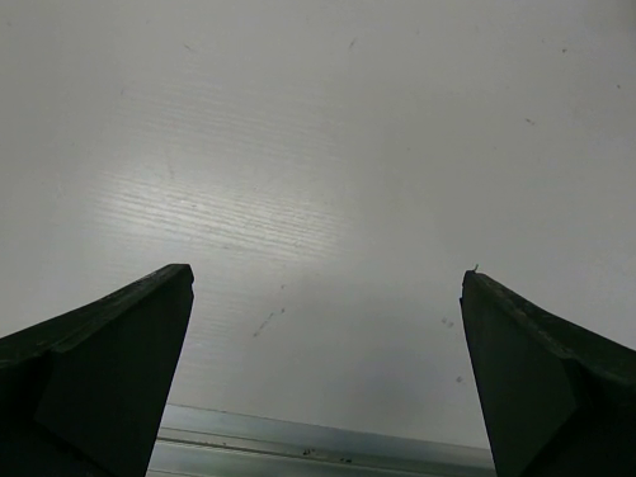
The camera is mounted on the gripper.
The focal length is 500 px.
Question: the depth at the surface at (107, 350)? (Unit: millimetres) Number only.
Answer: 101

Question: the depth at the table at (320, 105)? (Unit: millimetres) Number only.
Answer: 354

Question: the depth at the surface at (150, 434)? (Unit: millimetres) Number only.
Answer: 124

Question: the depth at the surface at (358, 412)? (Unit: millimetres) Number only.
Answer: 343

Question: the depth at the surface at (132, 178)? (Unit: millimetres) Number only.
Answer: 348

